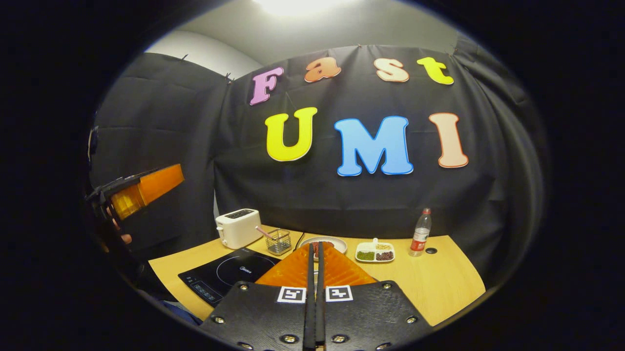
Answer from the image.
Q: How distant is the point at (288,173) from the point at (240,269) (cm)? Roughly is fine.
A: 59cm.
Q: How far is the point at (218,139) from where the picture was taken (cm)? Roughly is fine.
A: 103cm.
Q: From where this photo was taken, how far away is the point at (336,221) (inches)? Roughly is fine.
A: 30in.
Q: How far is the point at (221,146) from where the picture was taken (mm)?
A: 1012mm.
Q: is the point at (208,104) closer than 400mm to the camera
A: No.
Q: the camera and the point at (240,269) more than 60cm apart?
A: No.
